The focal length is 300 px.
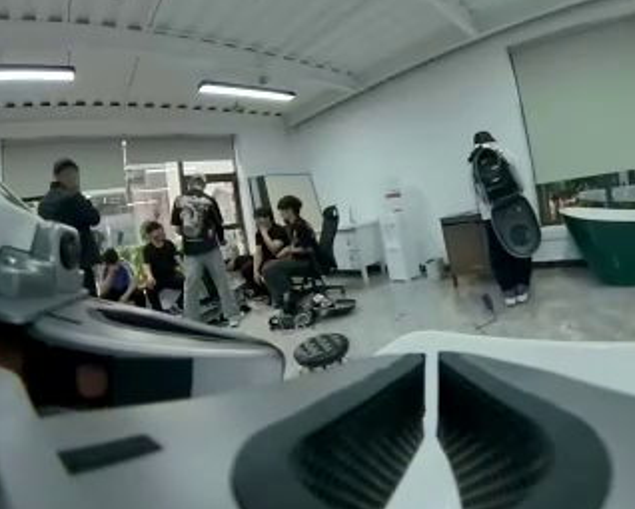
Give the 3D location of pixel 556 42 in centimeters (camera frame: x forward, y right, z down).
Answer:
(191.7, 229.2, -216.6)

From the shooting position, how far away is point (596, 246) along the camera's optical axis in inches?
67.10

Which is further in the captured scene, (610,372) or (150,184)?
(150,184)

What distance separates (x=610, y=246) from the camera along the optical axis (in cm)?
159.5

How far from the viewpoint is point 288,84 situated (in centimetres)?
383.5

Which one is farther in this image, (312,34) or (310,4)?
(312,34)

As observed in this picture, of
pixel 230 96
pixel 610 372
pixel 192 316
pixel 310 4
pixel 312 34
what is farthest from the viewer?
pixel 230 96

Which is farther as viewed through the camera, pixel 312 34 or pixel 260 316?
pixel 260 316

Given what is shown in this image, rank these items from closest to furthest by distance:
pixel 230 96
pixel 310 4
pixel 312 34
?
pixel 310 4 → pixel 312 34 → pixel 230 96

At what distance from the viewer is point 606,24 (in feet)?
4.768

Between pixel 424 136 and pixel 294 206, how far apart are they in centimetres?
179.5

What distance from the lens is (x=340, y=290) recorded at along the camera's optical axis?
3.762m

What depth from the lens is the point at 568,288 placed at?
198.1 cm

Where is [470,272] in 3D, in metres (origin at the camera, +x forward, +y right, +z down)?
(2.772, 1.496, 0.223)

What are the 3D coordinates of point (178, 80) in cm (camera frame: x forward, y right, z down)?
(342.7, -182.3, -198.9)

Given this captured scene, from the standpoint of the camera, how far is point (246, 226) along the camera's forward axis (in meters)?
5.131

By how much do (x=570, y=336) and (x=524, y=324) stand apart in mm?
368

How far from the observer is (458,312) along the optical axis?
91.01 inches

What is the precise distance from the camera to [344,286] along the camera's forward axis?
3.921 meters

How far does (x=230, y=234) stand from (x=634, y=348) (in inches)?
200.29

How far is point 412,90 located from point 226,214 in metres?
3.412

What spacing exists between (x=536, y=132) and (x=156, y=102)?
4.892 m

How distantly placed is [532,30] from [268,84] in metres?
3.333
